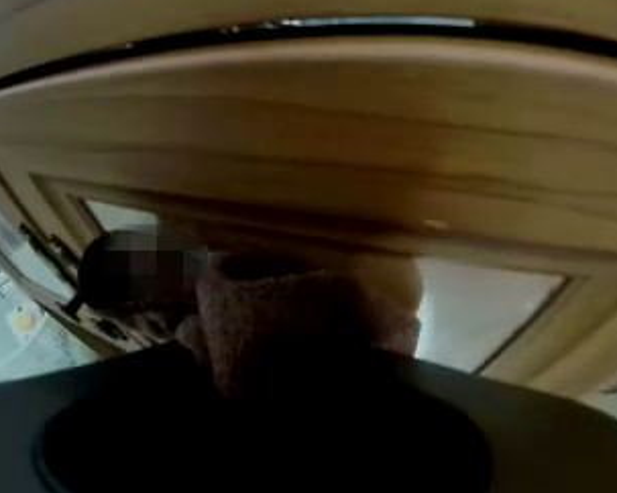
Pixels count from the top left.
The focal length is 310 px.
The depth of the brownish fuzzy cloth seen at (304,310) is 8.7 cm.
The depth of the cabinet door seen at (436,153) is 5.0 cm.
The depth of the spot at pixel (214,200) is 8.3 cm.
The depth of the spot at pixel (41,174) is 9.1 cm.
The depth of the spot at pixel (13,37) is 4.6 cm.
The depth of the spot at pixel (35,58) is 5.1 cm.
